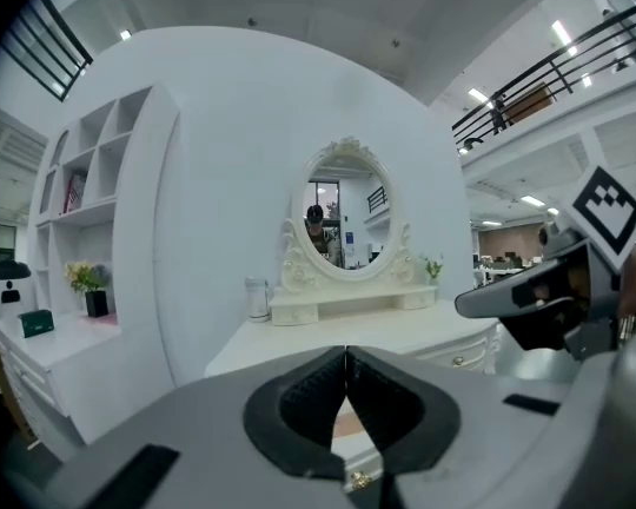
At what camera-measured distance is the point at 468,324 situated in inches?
17.36

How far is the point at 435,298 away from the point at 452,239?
44.5cm

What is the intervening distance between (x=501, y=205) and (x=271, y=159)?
6.082 m

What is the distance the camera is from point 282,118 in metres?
0.814

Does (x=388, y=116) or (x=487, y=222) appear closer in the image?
(x=388, y=116)

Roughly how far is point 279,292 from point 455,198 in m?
1.202

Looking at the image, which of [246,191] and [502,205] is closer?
[246,191]

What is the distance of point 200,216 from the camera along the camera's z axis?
2.493 feet

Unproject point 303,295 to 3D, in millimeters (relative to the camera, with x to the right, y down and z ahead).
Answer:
(-64, 171, 738)

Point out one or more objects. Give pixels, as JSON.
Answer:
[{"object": "gold knob", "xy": [355, 481]}]

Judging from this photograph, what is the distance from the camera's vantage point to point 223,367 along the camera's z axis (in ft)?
1.181

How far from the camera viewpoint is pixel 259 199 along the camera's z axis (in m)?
0.789

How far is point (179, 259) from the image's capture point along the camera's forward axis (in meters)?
0.742

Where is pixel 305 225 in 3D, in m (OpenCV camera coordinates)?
(-0.056, -0.129, 0.787)

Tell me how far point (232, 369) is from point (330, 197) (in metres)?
0.777

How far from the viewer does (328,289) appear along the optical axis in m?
0.775

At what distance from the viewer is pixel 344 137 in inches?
33.11

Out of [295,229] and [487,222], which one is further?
[487,222]
